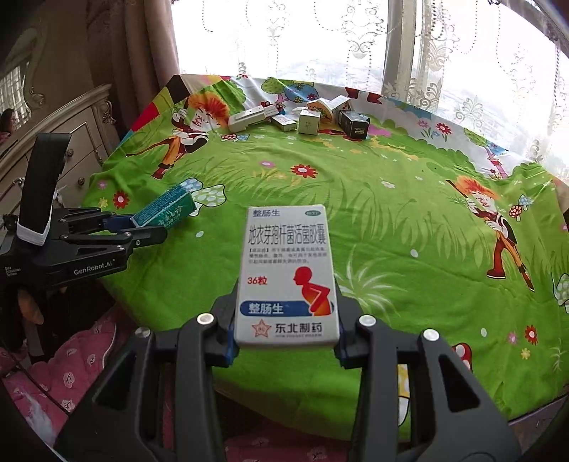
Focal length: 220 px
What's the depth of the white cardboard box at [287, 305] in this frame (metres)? 0.080 metres
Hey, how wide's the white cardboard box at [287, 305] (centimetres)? 3.9 centimetres
